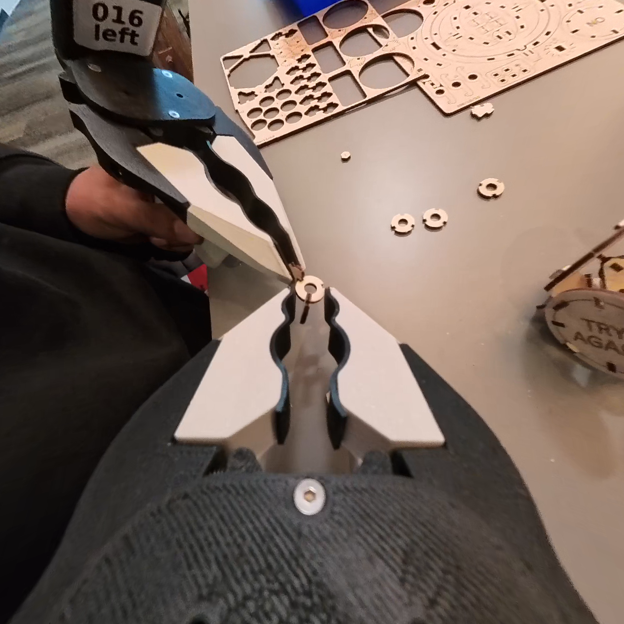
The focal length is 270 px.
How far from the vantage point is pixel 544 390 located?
0.503 feet

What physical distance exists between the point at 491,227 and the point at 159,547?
23.9 cm

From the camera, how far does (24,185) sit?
195 mm

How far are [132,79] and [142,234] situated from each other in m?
0.095

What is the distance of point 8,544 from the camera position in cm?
10.4

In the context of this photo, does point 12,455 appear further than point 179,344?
No

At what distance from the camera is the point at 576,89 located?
222 mm

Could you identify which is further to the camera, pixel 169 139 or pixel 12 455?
pixel 169 139

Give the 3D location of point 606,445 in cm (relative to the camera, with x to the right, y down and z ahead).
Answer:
(15.5, 7.0, 14.0)

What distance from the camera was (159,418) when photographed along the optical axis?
0.068 metres

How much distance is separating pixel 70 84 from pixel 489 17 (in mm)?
374

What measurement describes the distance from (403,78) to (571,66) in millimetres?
139

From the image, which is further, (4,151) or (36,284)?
(4,151)

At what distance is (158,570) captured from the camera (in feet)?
0.134

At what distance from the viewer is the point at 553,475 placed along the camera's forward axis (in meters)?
0.139

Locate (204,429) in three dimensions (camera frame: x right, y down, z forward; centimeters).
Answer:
(-2.7, 2.9, 6.5)

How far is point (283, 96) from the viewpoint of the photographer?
0.290 metres

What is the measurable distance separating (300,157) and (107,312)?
210 millimetres

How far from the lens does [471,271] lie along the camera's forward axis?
18.6 centimetres

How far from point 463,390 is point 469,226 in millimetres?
120

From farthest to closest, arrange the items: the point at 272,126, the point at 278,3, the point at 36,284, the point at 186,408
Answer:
the point at 278,3, the point at 272,126, the point at 36,284, the point at 186,408

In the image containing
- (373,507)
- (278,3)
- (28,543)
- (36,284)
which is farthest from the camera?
(278,3)

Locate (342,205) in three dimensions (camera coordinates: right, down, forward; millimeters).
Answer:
(26, -91, 226)
